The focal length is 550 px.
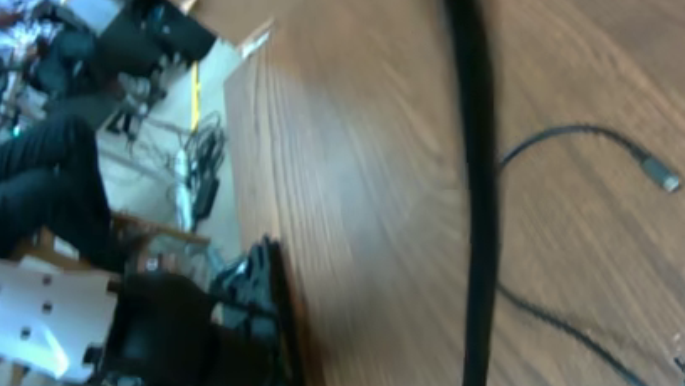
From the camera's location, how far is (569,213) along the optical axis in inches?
14.33

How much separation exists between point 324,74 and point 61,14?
3.558m

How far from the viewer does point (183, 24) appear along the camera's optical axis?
3728mm

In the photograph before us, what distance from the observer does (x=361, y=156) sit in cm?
56.2

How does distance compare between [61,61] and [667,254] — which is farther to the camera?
[61,61]

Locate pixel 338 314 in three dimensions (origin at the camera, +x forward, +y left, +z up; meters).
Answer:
(0.480, 0.003, -0.108)

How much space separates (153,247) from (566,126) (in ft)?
6.801

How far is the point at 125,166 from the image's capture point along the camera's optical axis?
10.197ft

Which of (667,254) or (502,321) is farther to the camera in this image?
(502,321)

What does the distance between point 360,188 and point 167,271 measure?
0.203 m

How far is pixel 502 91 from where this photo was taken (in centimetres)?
46.5

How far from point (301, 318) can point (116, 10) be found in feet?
12.149

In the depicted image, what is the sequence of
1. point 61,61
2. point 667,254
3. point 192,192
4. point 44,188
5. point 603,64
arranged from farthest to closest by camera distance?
point 61,61 > point 192,192 > point 44,188 > point 603,64 > point 667,254

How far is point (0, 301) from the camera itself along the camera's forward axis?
1.132 feet

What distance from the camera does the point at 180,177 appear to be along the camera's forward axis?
2923mm

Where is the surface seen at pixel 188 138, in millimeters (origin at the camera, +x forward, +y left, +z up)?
(3100, 823, 292)

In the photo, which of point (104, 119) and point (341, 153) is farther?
point (104, 119)

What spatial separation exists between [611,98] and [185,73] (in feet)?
11.971

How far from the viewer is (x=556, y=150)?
0.397 meters

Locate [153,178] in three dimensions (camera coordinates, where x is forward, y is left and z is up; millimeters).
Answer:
(3000, 978, 70)

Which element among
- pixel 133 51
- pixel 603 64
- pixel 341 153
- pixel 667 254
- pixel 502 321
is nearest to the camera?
pixel 667 254

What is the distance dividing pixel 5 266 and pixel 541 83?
401 mm

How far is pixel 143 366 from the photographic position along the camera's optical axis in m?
0.374
